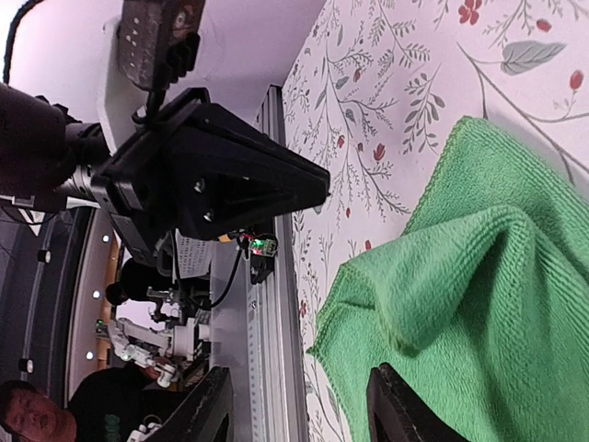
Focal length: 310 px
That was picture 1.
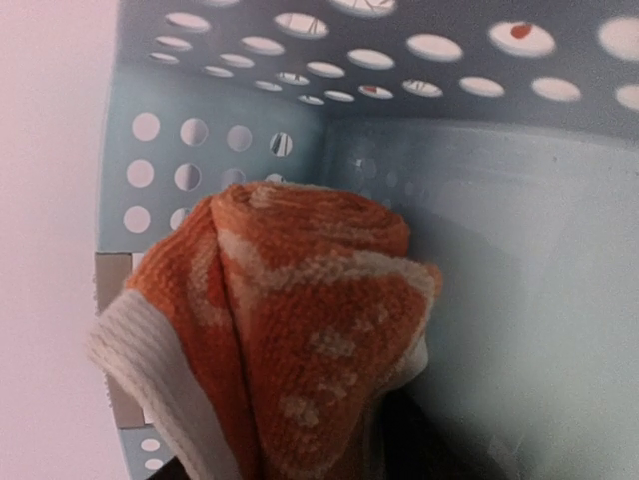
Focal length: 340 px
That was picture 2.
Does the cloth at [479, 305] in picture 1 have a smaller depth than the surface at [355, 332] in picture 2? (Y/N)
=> N
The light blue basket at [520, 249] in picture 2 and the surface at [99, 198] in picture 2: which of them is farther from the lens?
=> surface at [99, 198] in picture 2
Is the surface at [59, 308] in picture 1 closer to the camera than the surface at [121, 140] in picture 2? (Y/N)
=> N
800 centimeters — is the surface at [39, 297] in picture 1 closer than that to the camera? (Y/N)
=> Y
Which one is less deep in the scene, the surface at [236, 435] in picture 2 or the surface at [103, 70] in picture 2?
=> surface at [236, 435] in picture 2
